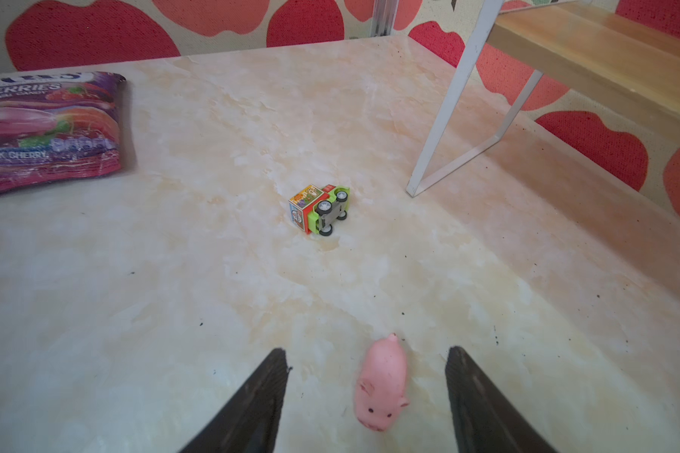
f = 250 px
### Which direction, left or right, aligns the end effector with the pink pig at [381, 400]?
right

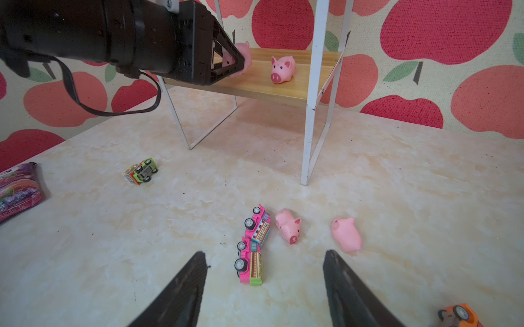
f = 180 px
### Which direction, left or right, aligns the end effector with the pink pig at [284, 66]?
right

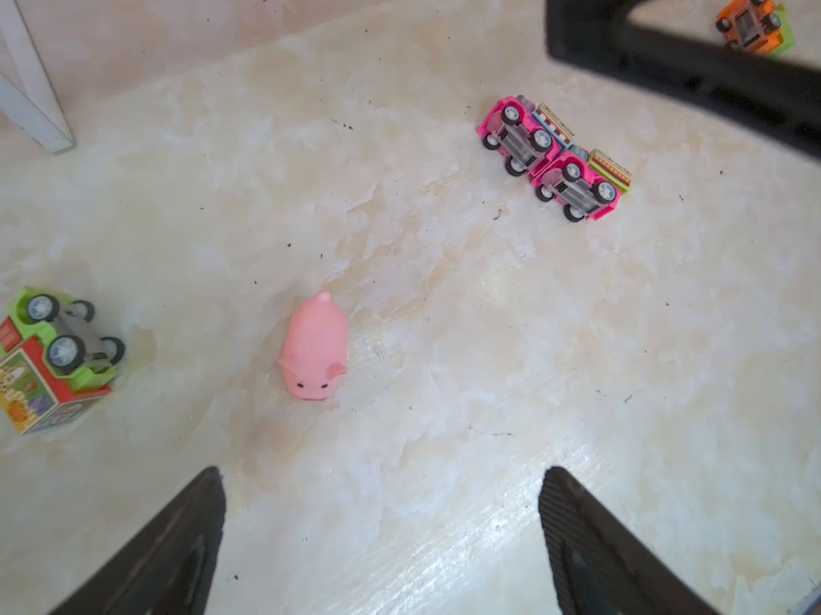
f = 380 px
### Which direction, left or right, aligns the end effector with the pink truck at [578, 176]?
right

